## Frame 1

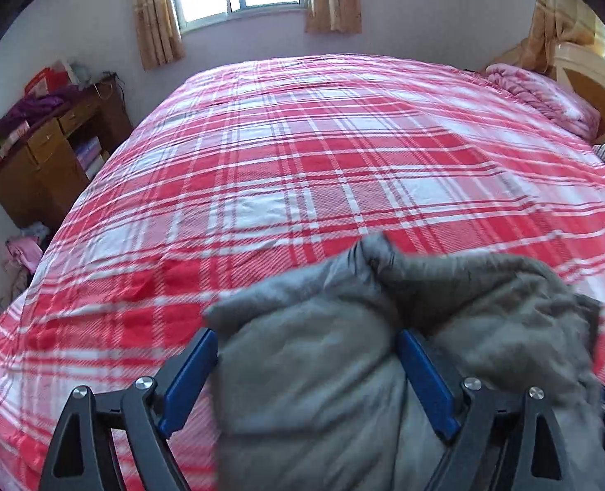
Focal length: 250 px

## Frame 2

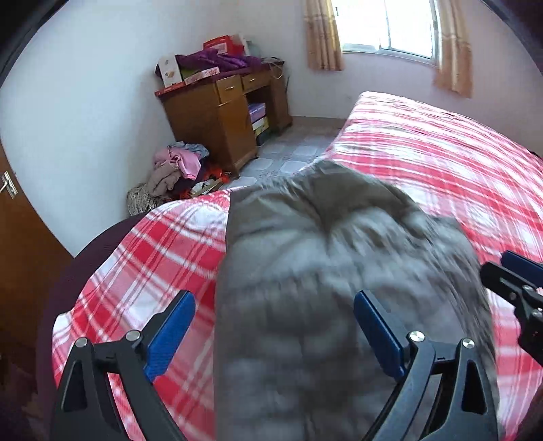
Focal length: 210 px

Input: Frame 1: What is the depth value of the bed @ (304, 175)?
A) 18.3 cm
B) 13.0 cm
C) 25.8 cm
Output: C
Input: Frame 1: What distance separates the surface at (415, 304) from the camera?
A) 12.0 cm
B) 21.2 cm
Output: A
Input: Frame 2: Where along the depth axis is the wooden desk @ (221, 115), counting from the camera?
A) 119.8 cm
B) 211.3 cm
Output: A
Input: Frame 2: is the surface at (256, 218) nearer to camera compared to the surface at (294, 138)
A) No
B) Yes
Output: B
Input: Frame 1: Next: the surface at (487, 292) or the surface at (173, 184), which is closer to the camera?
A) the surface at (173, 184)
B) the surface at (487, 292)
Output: B
